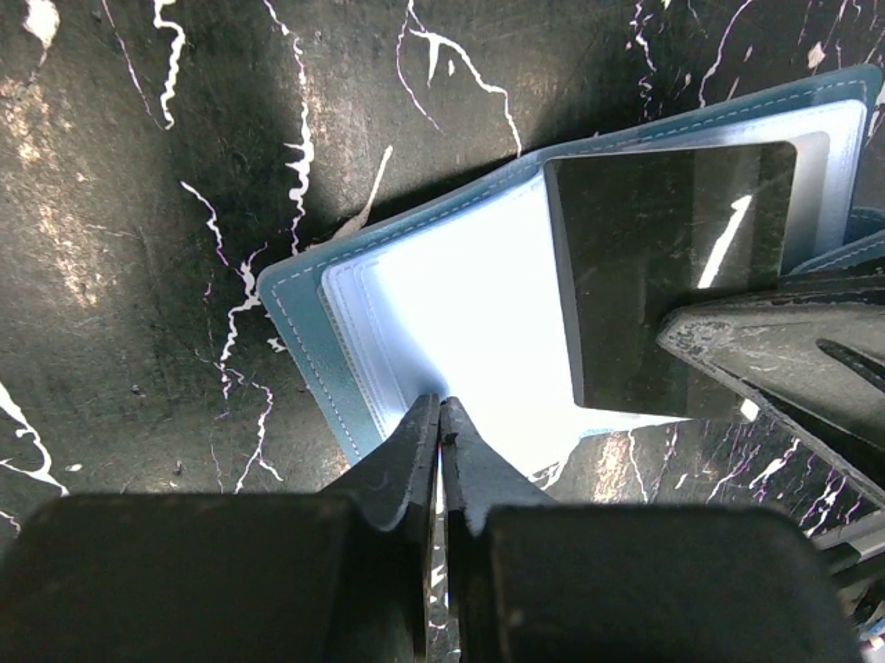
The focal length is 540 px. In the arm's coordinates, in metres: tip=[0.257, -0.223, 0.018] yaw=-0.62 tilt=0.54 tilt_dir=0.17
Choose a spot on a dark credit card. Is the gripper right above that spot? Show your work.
Dark credit card: pixel (664, 270)
Where the gripper would land: (424, 386)
Offset right in the image: about 0.057 m
Offset up in the image: about 0.038 m
Image right, in the arm's axes = (cos(yaw), sin(yaw)) = (cos(-0.62), sin(-0.62)) = (0.814, -0.581)
Image up, in the arm's axes = (-sin(yaw), cos(yaw)) = (0.581, 0.814)
Move = offset right * image right + offset up * image up = 0.057 * (0.814, -0.581) + 0.038 * (0.581, 0.814) = (0.068, -0.002) m
Target = tip + move = (0.257, -0.223) + (0.068, -0.002) = (0.325, -0.225) m
Distance to move = sqrt(0.068^2 + (-0.002)^2) = 0.068 m
Lined up (within 0.02 m)? 0.068 >= 0.02, so no
